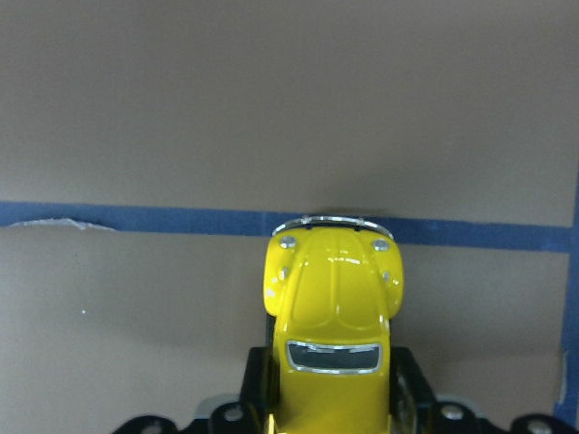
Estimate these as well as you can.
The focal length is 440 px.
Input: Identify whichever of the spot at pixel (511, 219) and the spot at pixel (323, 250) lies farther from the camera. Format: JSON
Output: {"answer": "spot at pixel (511, 219)"}
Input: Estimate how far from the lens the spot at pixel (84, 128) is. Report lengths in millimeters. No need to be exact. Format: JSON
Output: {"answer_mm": 170}
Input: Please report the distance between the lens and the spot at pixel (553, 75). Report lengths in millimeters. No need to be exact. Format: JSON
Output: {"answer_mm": 163}
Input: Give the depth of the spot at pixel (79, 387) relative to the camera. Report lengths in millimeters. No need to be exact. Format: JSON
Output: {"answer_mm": 180}
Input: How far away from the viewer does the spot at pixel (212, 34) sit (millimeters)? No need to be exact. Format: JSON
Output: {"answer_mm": 166}
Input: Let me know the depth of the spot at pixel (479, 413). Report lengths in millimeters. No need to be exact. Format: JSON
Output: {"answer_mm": 114}
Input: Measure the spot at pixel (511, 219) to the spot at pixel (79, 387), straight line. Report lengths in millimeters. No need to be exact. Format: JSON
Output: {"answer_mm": 186}
